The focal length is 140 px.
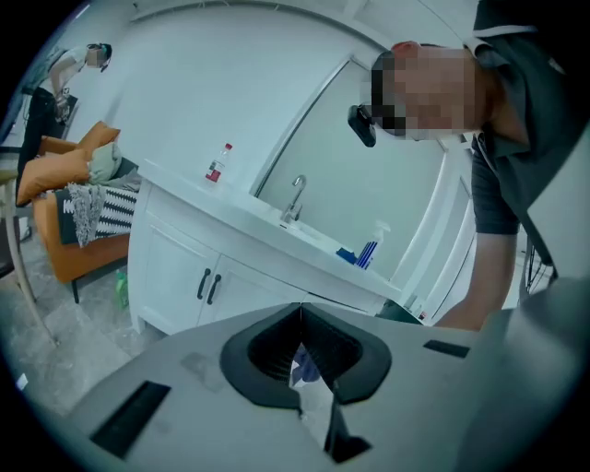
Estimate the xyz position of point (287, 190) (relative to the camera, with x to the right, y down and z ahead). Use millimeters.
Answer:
(-72, -332, 962)

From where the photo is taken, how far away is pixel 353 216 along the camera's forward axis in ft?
3.474

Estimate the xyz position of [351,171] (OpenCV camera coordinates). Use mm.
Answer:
(419, -501, 976)

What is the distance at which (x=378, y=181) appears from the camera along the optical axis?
3.332 ft

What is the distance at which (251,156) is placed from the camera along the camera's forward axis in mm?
720

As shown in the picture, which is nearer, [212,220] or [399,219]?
[212,220]

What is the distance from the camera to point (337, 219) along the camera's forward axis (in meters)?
1.050

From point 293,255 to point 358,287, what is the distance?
0.278m

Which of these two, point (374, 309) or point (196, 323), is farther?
point (374, 309)

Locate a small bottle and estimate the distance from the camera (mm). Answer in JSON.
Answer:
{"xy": [217, 164], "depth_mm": 549}

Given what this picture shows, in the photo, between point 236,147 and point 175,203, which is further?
point 236,147

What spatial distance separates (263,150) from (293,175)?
0.946 ft

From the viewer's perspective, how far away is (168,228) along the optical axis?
1.057 ft

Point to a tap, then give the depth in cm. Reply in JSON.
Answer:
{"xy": [295, 197], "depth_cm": 74.3}

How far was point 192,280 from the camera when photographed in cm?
36.9

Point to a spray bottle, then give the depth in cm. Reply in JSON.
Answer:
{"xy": [371, 249], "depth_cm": 57.0}

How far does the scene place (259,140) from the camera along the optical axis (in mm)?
703

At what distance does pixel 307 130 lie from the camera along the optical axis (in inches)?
34.38

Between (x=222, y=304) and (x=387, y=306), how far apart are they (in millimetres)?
1129

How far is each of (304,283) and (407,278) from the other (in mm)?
1302
